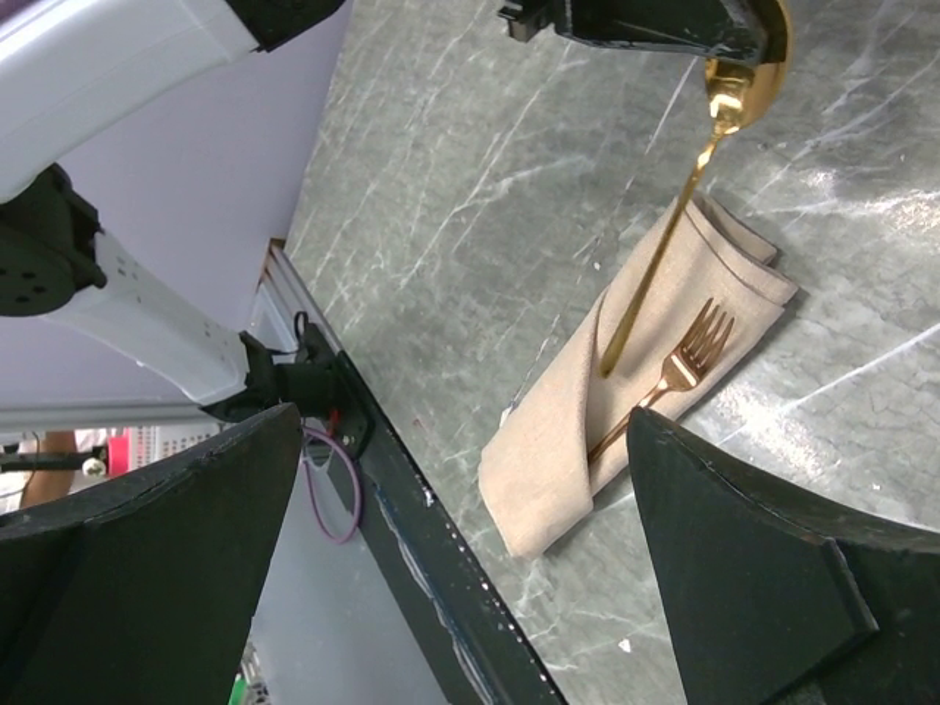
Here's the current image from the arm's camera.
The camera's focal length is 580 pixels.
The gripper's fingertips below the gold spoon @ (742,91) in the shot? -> yes
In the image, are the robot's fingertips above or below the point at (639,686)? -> above
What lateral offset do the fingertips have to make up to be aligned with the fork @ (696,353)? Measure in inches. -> right 4.8 inches
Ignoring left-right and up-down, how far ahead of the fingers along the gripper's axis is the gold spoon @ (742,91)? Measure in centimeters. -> 14.7 centimeters
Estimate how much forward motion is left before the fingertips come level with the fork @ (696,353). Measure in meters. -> 0.118 meters
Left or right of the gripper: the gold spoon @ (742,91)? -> right
